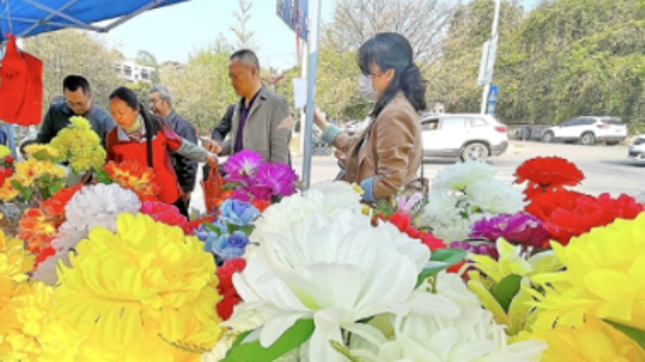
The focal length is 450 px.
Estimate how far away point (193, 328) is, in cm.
79.9
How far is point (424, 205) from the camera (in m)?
1.33
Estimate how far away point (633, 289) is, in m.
0.60
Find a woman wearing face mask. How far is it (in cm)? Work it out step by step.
Position in the image: (386, 120)
Endpoints: (374, 200), (393, 35)
Apparent size = sqrt((393 - 374)^2 + (200 - 35)^2) = 166 px
True size ≈ 72.2 cm
Distance = focal length * true size / apparent size = 450 * 72.2 / 166 = 195.7 cm
